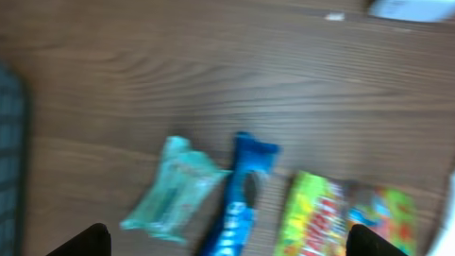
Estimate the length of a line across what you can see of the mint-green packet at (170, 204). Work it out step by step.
Physical size ≈ 11.4 cm
Edges: (153, 236), (199, 152)
Size in pixels = √((199 − 153)² + (236 − 152)²) = 96 px
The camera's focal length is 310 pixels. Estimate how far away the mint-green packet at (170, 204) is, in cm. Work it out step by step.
Distance = focal length × physical size ÷ size in pixels = 310 × 11.4 ÷ 96 = 36.8 cm
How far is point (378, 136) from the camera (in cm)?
39.7
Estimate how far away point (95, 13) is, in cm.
39.5
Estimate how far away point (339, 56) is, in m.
0.396
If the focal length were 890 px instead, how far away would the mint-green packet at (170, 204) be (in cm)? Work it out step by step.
Distance = focal length × physical size ÷ size in pixels = 890 × 11.4 ÷ 96 = 105.7 cm
